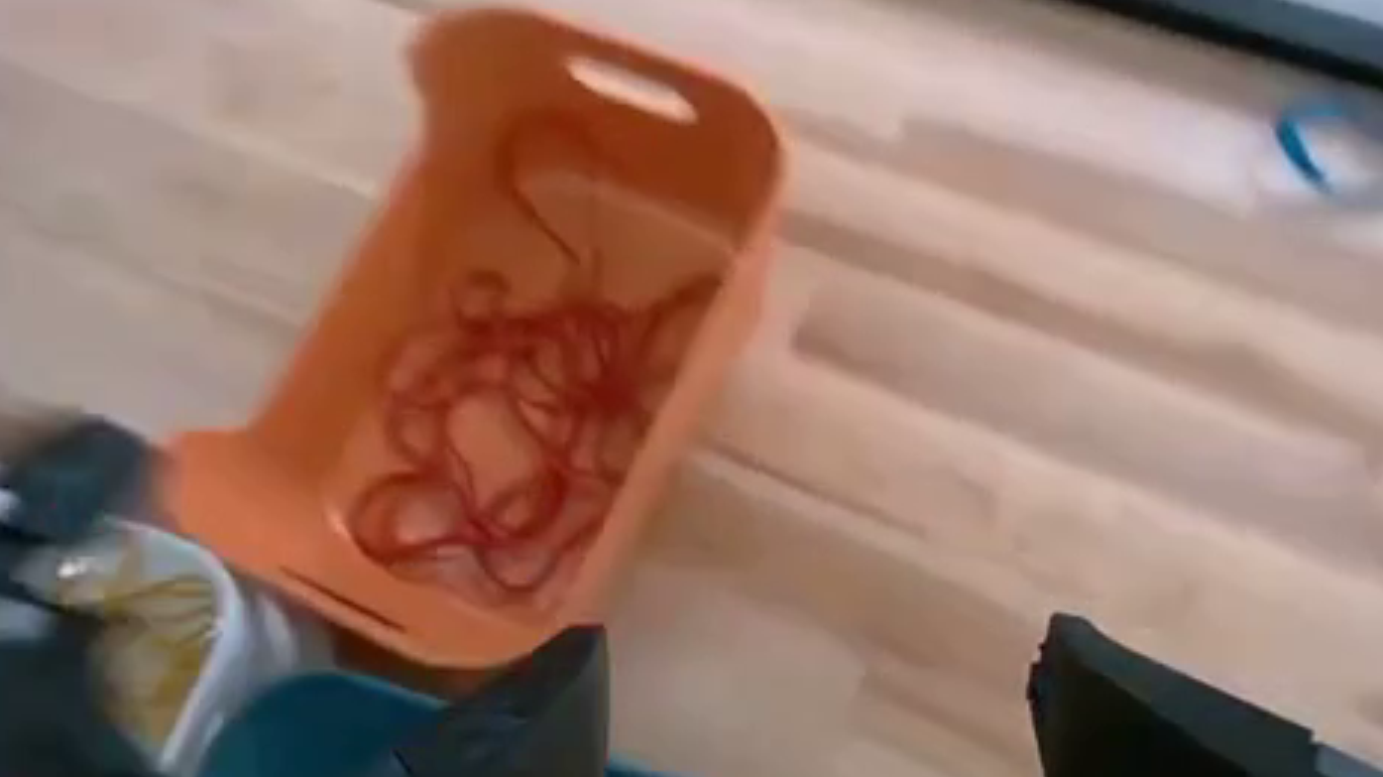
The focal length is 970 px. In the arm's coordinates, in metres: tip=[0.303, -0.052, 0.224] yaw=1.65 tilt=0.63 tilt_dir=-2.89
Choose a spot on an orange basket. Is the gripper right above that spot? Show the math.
Orange basket: pixel (435, 486)
Where the gripper would land: (858, 729)
Error right in the image ~ -0.157 m
Error up in the image ~ 0.089 m
Image right, in the arm's axes = (cos(yaw), sin(yaw)) = (cos(1.65), sin(1.65)) = (-0.079, 0.997)
Image up, in the arm's axes = (-sin(yaw), cos(yaw)) = (-0.997, -0.079)
Move = error right * image right + error up * image up = -0.157 * (-0.079, 0.997) + 0.089 * (-0.997, -0.079) = (-0.076, -0.164) m
New position = tip + move = (0.303, -0.052) + (-0.076, -0.164) = (0.227, -0.216) m
Distance to move = sqrt((-0.076)**2 + (-0.164)**2) = 0.181 m
Lined up (within 0.02 m)? 0.181 >= 0.02, so no
